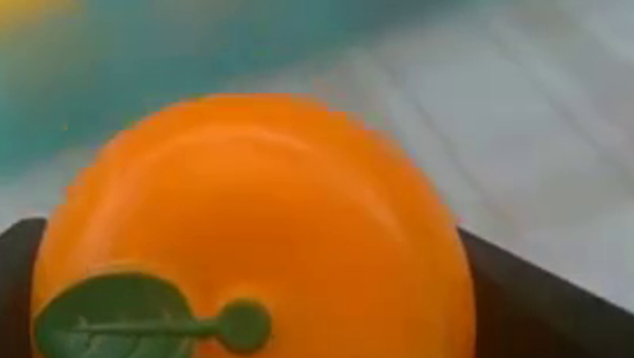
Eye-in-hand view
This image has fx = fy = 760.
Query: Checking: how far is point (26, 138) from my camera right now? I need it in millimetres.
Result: about 224 mm
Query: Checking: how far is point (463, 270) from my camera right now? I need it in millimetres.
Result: about 84 mm
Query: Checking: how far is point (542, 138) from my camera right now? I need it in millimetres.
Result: about 242 mm
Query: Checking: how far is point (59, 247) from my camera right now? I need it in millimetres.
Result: about 77 mm
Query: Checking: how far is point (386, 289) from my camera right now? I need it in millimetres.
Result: about 76 mm
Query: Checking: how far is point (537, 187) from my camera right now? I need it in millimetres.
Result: about 233 mm
